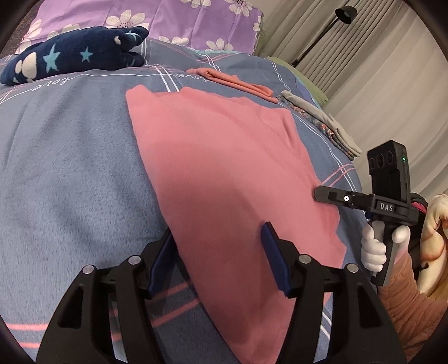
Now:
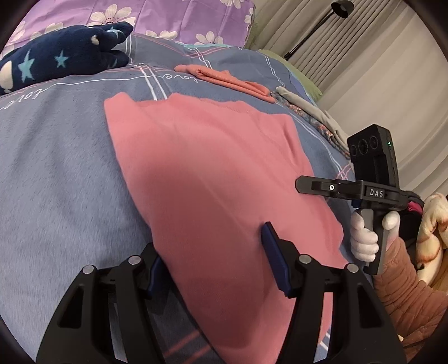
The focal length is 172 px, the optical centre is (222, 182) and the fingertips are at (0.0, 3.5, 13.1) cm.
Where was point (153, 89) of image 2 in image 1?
[167, 84]
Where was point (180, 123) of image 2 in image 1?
[191, 109]
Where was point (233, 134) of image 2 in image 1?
[234, 119]
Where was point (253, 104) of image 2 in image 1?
[256, 100]
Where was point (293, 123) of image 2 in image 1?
[292, 117]
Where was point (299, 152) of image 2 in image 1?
[296, 140]
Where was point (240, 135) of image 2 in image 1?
[240, 120]
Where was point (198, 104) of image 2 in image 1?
[206, 96]
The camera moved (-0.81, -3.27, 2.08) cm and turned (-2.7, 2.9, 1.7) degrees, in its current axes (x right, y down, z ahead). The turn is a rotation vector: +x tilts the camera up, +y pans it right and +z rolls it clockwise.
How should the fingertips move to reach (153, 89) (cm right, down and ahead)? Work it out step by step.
Same point in image 1: (167, 84)
Lens distortion: too large to triangulate
Depth by eye ≈ 18.0 cm
Right of the camera ≈ -8.6 cm
Down from the camera ≈ -11.5 cm
Offset = (right, down, depth) − fingertips = (-8.6, -11.5, 18.0) − (0.0, 3.5, 13.1) = (-8.6, -15.0, 4.9) cm
Is that point where the fingertips would close? no
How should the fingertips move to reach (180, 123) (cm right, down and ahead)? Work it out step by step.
Same point in image 1: (191, 109)
Lens distortion: too large to triangulate
Depth by eye ≈ 14.7 cm
Right of the camera ≈ -3.8 cm
Down from the camera ≈ -5.3 cm
Offset = (right, down, depth) − fingertips = (-3.8, -5.3, 14.7) − (0.0, 3.5, 13.1) = (-3.8, -8.8, 1.6) cm
Is that point where the fingertips would close? no
